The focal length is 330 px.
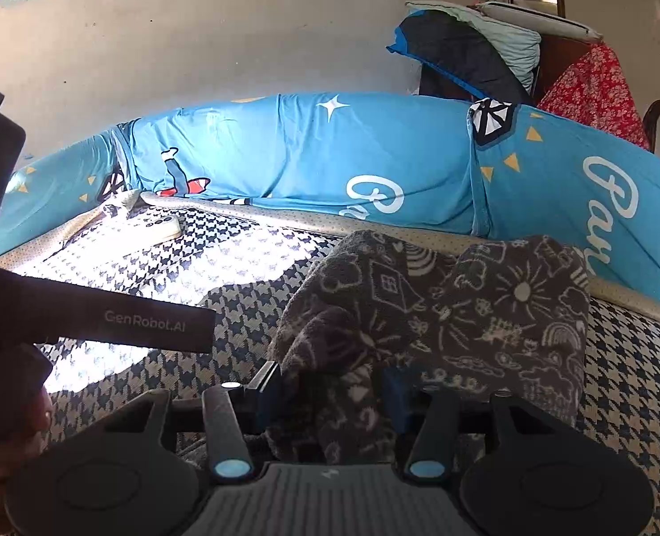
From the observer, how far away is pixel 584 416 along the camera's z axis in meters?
0.173

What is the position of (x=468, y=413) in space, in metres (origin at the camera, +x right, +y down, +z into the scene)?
(0.037, 0.038, 0.076)

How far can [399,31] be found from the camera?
94.6 cm

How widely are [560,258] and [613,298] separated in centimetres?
12.7

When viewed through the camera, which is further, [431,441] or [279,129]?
[279,129]

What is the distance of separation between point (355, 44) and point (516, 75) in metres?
0.617

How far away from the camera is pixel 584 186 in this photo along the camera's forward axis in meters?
0.282

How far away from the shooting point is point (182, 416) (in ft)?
0.250

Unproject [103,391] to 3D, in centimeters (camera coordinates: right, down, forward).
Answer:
(-19.5, 10.2, 22.2)

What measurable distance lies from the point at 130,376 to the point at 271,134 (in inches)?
14.40

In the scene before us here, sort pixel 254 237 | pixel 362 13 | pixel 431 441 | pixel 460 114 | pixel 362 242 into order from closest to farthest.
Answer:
1. pixel 431 441
2. pixel 362 242
3. pixel 460 114
4. pixel 254 237
5. pixel 362 13

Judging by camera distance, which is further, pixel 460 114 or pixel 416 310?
pixel 460 114

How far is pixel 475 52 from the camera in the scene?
2.923 ft

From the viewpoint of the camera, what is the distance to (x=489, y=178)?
1.085ft

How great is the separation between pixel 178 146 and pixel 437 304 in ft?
1.759

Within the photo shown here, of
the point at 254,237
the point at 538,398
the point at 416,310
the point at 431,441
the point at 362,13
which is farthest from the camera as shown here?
the point at 362,13

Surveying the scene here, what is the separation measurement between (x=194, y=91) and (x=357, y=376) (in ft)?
3.069

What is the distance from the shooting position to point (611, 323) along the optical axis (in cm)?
24.1

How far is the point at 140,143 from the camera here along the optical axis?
57.9cm

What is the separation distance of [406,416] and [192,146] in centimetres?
57.8

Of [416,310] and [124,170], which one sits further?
[124,170]

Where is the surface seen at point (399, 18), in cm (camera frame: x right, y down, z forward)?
(31.0, -113.5, 116.1)

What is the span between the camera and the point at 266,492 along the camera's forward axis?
0.047 meters
